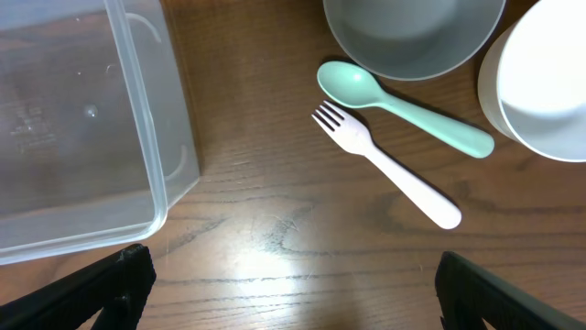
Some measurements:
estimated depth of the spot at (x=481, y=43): 7.7 inches.
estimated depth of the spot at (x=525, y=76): 9.5 inches.
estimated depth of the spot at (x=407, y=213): 10.4 inches.
